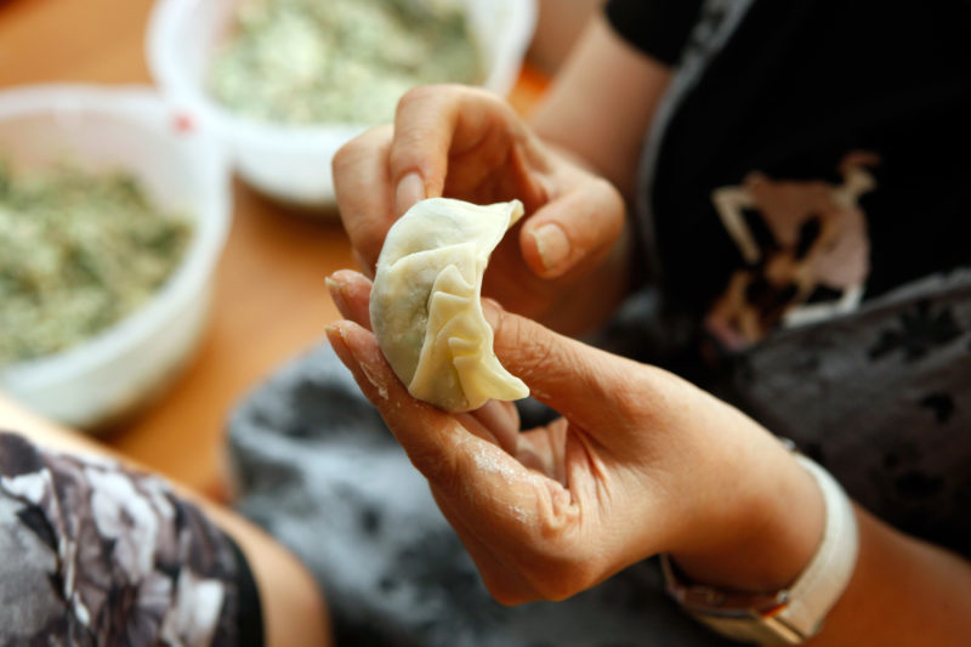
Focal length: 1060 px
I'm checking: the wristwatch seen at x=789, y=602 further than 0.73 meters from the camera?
no
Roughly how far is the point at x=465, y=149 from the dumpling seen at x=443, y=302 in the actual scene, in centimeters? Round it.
about 8 centimeters
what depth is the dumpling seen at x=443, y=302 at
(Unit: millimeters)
about 303 millimeters
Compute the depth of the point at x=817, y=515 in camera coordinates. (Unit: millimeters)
about 366 millimeters
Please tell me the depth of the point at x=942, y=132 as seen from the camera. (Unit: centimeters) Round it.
about 41 centimeters
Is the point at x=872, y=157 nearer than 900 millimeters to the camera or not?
yes
